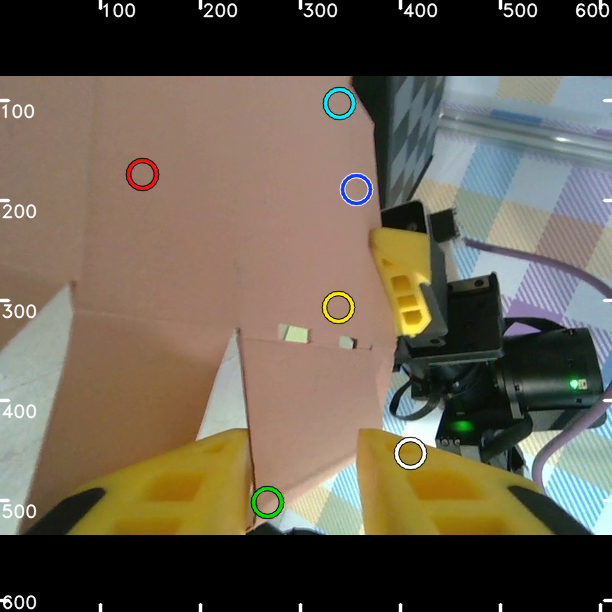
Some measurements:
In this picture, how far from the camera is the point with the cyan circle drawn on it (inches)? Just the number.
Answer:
7.4
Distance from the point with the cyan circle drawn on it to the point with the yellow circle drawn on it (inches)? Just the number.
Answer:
4.2
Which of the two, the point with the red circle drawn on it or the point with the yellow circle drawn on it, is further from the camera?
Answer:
point with the yellow circle drawn on it
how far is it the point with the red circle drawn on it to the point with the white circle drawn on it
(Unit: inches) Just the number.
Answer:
3.2
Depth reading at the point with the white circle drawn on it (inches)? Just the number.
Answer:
3.0
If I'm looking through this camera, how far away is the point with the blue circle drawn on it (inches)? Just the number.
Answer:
7.6
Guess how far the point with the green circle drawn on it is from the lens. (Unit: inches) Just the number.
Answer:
3.9
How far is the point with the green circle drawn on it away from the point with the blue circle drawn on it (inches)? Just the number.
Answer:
5.9
